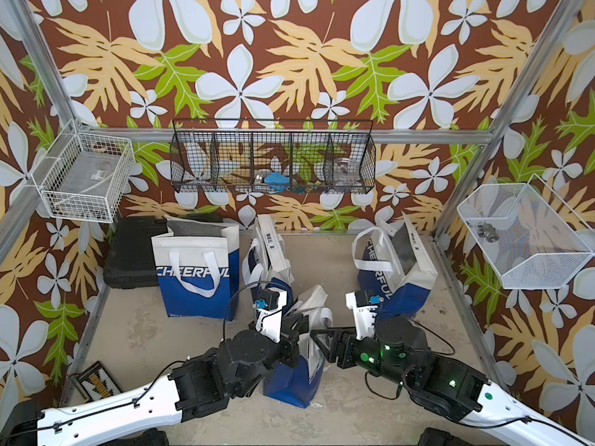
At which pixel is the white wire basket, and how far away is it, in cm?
(84, 184), 85.8 cm
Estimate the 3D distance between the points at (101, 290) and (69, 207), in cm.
41.3
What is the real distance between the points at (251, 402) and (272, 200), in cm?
66.0
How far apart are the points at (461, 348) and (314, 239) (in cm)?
57.8
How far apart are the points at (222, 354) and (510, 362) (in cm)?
87.0
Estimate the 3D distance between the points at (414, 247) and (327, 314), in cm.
28.3
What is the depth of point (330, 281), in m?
1.096
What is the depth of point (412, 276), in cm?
84.5
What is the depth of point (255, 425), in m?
0.819
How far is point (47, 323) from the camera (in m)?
0.840
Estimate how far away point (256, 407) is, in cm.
85.0
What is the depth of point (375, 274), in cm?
92.0
